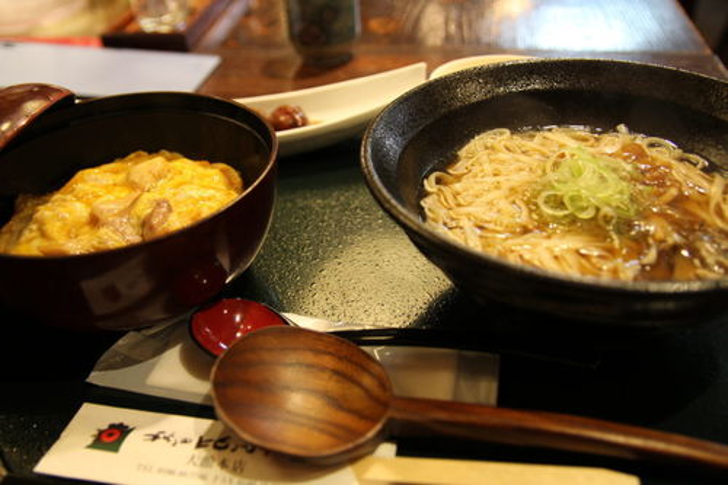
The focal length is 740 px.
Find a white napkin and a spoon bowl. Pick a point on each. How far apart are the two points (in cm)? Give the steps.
White napkin: pixel (192, 369), depth: about 27.8 cm
Spoon bowl: pixel (302, 393), depth: about 25.0 cm
Difference in the image plane: about 4.3 cm
Depth difference = 27.8 - 25.0 = 2.8 cm
Distance = sqrt(difference in the image plane^2 + depth difference^2) = sqrt(4.3^2 + 2.8^2) = 5.1 cm
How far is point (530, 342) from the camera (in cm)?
26.6
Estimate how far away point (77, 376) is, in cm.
28.4
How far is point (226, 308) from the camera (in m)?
0.29
